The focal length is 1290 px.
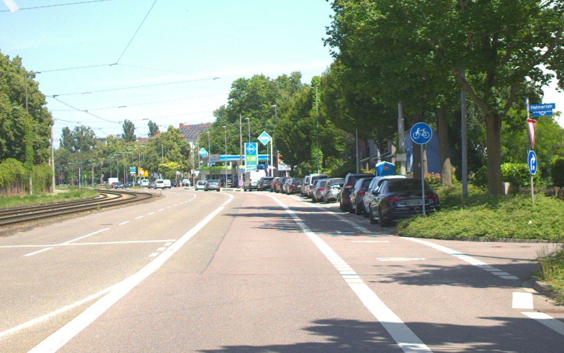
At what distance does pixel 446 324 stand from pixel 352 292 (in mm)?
3958

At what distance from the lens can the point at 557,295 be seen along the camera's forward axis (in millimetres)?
17197

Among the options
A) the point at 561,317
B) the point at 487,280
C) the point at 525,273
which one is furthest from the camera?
the point at 525,273

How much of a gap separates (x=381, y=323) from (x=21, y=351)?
4158 millimetres

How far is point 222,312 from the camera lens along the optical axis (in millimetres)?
14597

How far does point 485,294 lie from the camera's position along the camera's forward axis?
1752 centimetres

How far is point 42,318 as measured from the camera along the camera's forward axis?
46.5 ft

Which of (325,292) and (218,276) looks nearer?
(325,292)

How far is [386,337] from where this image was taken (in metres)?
12.5

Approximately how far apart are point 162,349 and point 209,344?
0.48 m

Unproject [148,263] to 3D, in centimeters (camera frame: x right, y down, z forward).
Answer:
(-238, 155, 2311)

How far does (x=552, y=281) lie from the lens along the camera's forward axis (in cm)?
1811

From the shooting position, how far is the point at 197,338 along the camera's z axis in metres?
12.2

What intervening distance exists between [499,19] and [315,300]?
1964cm

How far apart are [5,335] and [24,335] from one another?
18 centimetres

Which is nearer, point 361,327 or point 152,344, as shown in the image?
point 152,344

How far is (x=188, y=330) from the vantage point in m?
12.9

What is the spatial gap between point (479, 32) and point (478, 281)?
15838 mm

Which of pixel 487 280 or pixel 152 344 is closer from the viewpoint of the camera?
pixel 152 344

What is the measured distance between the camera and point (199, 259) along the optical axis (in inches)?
948

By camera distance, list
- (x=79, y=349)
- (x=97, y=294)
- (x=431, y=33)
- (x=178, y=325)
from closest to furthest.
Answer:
(x=79, y=349), (x=178, y=325), (x=97, y=294), (x=431, y=33)

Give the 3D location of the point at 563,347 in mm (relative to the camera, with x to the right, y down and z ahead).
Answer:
(2617, 1576, 12024)

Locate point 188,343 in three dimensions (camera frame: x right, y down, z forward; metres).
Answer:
(-0.85, 1.52, 11.82)
